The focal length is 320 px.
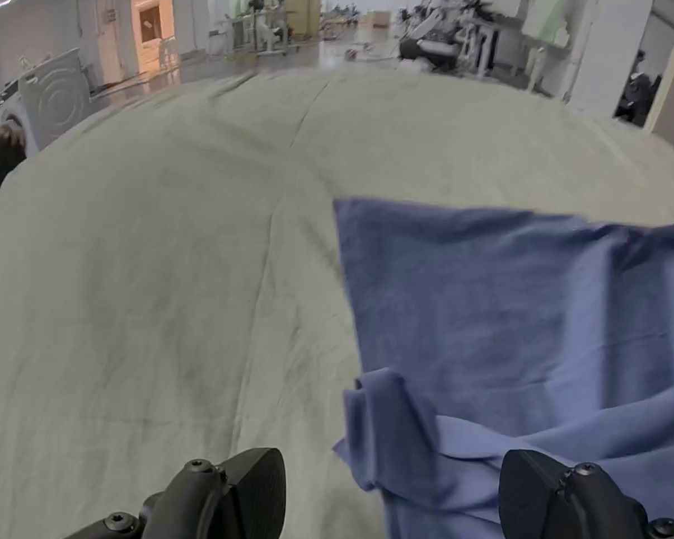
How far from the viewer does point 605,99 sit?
72.05 inches

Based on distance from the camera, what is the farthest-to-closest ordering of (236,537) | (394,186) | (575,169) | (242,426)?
(575,169) → (394,186) → (242,426) → (236,537)

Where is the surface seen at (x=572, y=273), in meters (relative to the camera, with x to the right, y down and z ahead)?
(0.170, -0.001, 0.189)

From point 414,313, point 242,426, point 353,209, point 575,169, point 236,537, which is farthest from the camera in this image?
point 575,169

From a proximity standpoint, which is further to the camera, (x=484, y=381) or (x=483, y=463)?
(x=484, y=381)

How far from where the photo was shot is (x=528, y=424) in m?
0.12

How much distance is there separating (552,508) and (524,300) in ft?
0.49

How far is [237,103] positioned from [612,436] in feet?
2.08

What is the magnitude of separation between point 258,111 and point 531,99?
638 millimetres

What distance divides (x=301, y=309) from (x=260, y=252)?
60 mm

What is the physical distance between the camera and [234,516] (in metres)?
0.07

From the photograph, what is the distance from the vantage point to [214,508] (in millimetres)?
59

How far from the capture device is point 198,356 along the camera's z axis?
16.3 centimetres

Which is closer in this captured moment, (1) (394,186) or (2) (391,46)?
(1) (394,186)

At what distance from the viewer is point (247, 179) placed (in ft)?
0.96

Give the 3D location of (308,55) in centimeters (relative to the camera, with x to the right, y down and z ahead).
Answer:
(-52.3, -306.6, 397.1)

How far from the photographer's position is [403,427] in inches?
4.81

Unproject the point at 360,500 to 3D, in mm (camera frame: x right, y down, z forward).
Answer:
(6, 96, 110)

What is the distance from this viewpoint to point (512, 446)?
109 mm

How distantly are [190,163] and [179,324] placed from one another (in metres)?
0.23

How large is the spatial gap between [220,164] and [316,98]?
0.840ft

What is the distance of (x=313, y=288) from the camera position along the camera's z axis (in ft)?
0.64

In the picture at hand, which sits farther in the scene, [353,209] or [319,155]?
[319,155]
